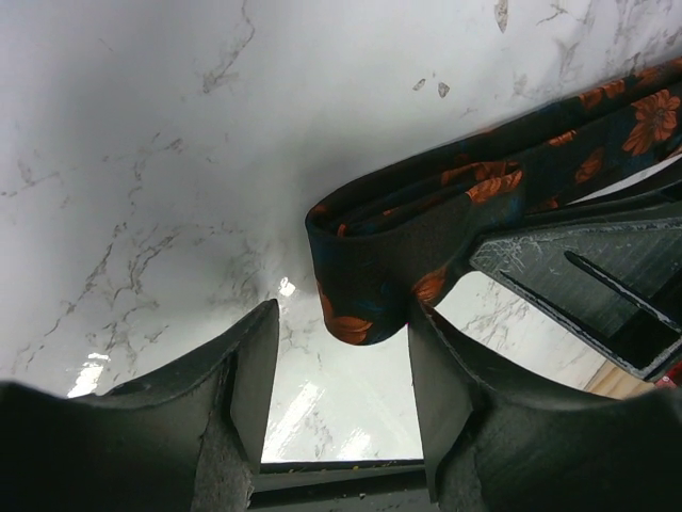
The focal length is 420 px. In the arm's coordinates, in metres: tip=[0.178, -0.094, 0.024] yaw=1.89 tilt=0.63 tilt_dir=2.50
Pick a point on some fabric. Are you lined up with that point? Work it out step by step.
Fabric: pixel (391, 235)
Spot straight below the gripper: (342, 309)
Gap right in the picture ~ 0.013 m
Gap up in the picture ~ 0.030 m
Picture right, in the arm's axes = (cos(yaw), sin(yaw)) = (cos(1.89), sin(1.89)) = (-0.314, 0.949)
Picture up, in the arm's axes = (-sin(yaw), cos(yaw)) = (-0.949, -0.314)
Move = gap right * picture right + gap up * picture up = 0.013 * (-0.314, 0.949) + 0.030 * (-0.949, -0.314) = (-0.033, 0.003) m
Goal = tip + move = (0.178, -0.094) + (-0.033, 0.003) = (0.145, -0.091) m
Length of the move = sqrt((-0.033)**2 + 0.003**2) = 0.033 m
Lined up (within 0.02 m)? 0.033 >= 0.02, so no
